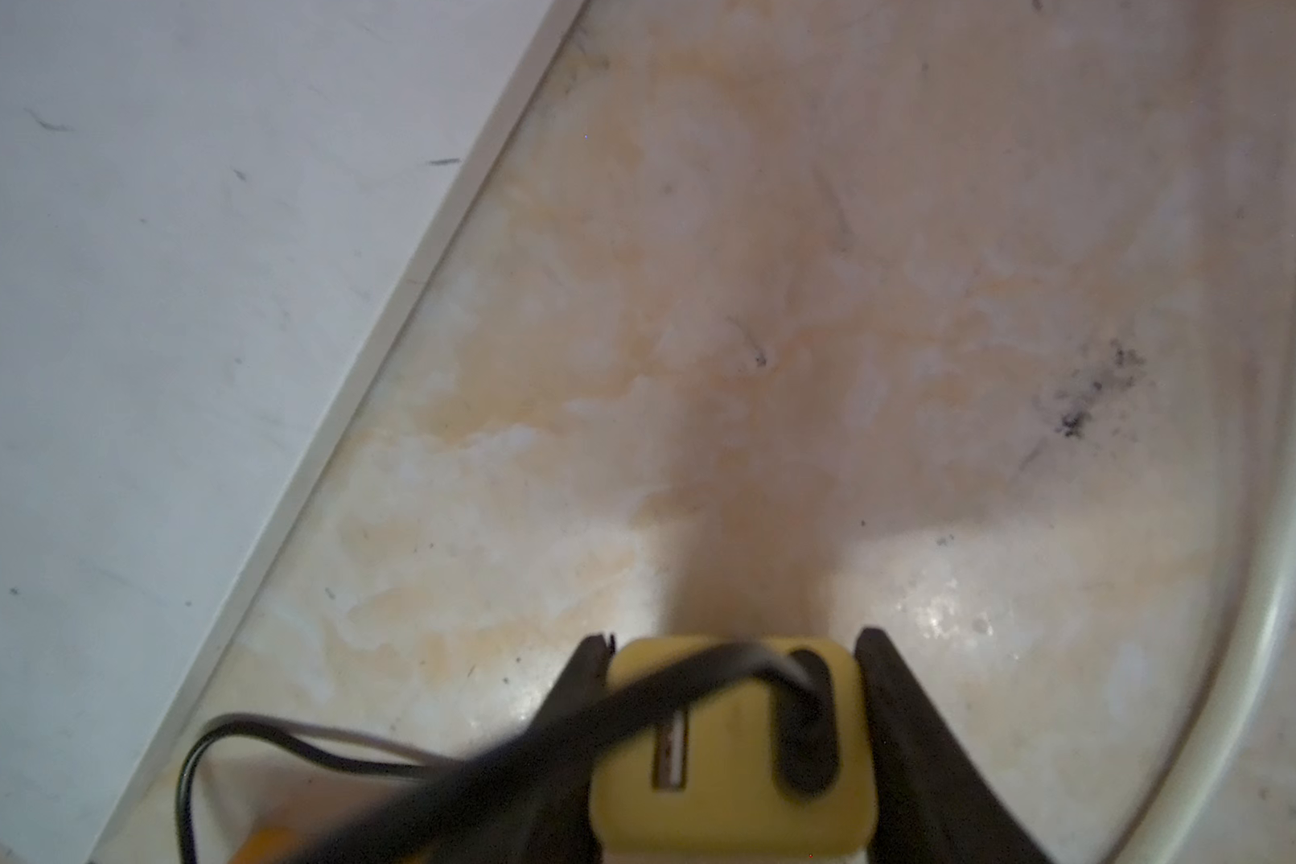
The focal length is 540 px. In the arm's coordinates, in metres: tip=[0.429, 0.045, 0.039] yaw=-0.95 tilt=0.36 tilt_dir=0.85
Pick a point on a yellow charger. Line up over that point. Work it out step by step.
Yellow charger: pixel (736, 810)
Where the gripper would land: (730, 681)
Offset right in the picture ≈ 0.003 m
Offset up in the picture ≈ 0.000 m
Picture right, in the arm's axes = (cos(yaw), sin(yaw)) = (cos(-0.95), sin(-0.95)) = (0.582, -0.813)
Picture up, in the arm's axes = (-sin(yaw), cos(yaw)) = (0.813, 0.582)
Move = offset right · picture right + offset up · picture up = 0.003 · (0.582, -0.813) + 0.000 · (0.813, 0.582) = (0.002, -0.002) m
New position = tip + move = (0.429, 0.045) + (0.002, -0.002) = (0.431, 0.043) m
Distance to move = √(0.002² + (-0.002)²) = 0.003 m
Already lined up (within 0.02 m)? 0.003 < 0.02, so yes
